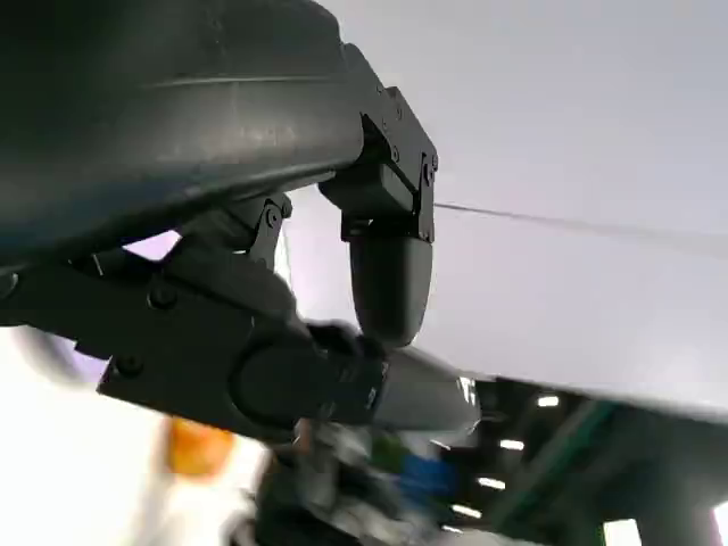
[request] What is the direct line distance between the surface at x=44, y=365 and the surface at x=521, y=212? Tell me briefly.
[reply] Best guess: 49.2 centimeters.
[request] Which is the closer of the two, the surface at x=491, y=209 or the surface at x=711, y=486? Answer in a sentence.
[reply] The surface at x=491, y=209 sits closer.
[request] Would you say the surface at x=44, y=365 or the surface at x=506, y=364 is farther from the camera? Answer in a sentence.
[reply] The surface at x=506, y=364 is more distant.
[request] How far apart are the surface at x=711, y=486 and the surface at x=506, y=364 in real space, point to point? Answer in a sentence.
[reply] It comes to 200.9 centimeters.
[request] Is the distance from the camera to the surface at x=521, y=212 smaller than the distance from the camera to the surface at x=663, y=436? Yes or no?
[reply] Yes
